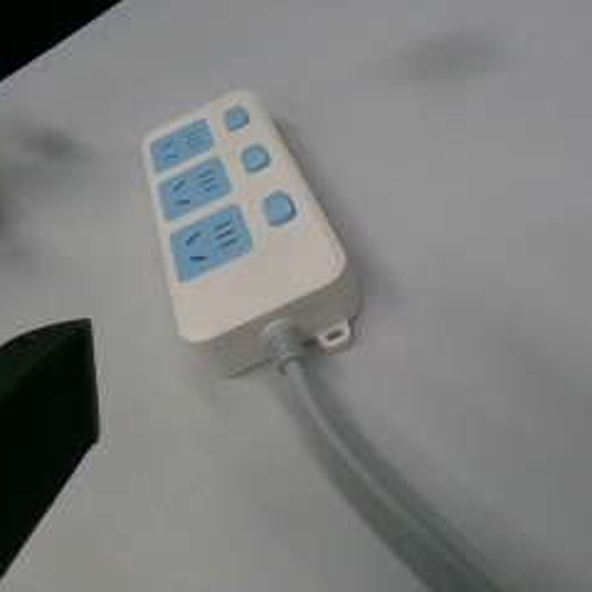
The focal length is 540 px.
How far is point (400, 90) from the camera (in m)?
0.305
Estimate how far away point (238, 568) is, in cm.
17.4
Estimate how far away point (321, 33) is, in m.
0.376
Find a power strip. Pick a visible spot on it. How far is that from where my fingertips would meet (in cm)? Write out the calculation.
Where the fingertips would meet: at (340, 327), depth ≈ 11.2 cm
Power strip: at (260, 275), depth ≈ 20.9 cm
Ahead = object depth - fingertip depth = 20.9 - 11.2 = 9.7 cm
Right of the fingertips ≈ -2.3 cm
Down from the fingertips ≈ -1.5 cm
Straight-line distance = sqrt(ahead^2 + right^2 + down^2) = sqrt(9.7^2 + (-2.3)^2 + (-1.5)^2) = 10.1 cm
